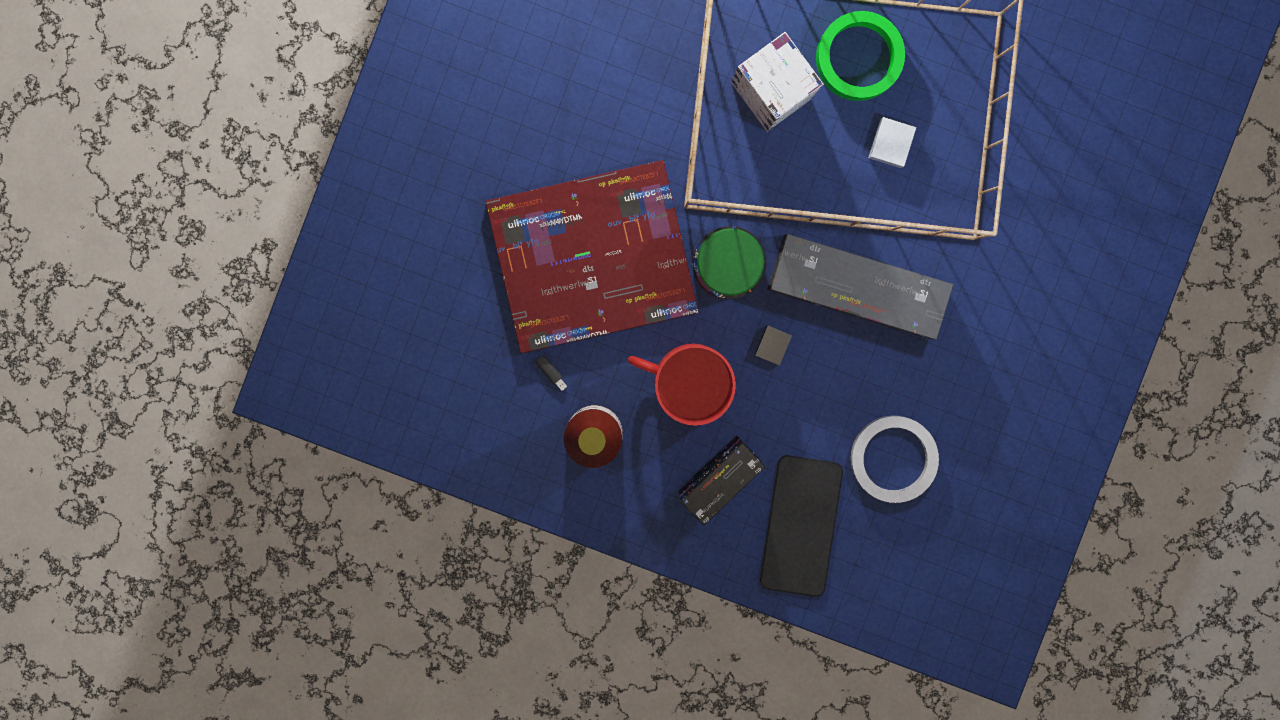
Question: please estimate depth for the box at (720, 480)
Measure in m.
Answer: approximately 2.8 meters

Question: Which is closest to the camera between point (1061, 699) and the jar at (729, 262)?
Answer: the jar at (729, 262)

Question: Is point (770, 283) more in the foreground than point (1037, 663)?
Answer: yes

Question: how far away is point (796, 218) from the camera in this shot
Measure in m.
Answer: approximately 2.9 meters

